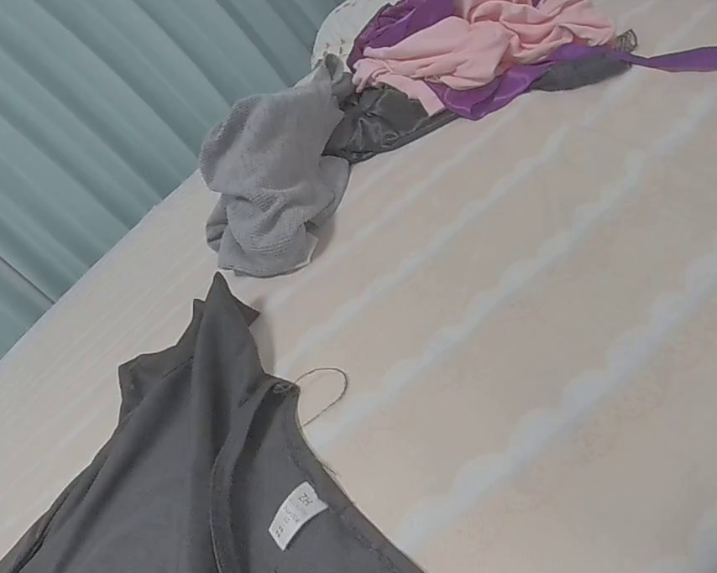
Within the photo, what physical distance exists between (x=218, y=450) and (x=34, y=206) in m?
1.54

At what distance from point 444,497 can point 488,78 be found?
393 millimetres

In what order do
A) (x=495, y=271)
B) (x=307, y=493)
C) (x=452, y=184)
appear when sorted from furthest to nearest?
1. (x=452, y=184)
2. (x=495, y=271)
3. (x=307, y=493)

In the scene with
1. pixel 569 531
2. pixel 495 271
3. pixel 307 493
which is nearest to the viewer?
pixel 569 531

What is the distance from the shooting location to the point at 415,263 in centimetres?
31.1

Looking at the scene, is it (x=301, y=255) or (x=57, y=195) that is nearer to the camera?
(x=301, y=255)

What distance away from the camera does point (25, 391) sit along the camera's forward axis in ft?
2.05

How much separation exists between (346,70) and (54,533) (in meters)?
0.58

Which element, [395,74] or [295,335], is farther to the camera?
[395,74]

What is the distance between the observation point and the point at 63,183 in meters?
1.31

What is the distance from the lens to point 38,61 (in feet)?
3.79

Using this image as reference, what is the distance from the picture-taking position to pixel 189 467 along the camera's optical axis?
0.22 m

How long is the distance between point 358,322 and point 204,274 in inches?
11.12

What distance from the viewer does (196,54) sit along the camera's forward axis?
4.496 feet

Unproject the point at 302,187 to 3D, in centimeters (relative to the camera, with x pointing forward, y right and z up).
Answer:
(41.2, -4.7, 9.1)

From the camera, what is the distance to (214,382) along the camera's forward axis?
273 mm

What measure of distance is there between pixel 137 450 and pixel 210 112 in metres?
1.41

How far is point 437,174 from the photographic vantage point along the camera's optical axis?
39.2cm

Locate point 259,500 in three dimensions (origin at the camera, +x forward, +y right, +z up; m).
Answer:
(0.205, -0.046, -0.110)

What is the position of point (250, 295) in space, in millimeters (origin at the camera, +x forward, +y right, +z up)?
(396, -96, -7)

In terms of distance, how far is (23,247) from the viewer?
1311 mm

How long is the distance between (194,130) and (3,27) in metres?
0.75

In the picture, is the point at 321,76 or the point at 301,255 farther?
the point at 321,76
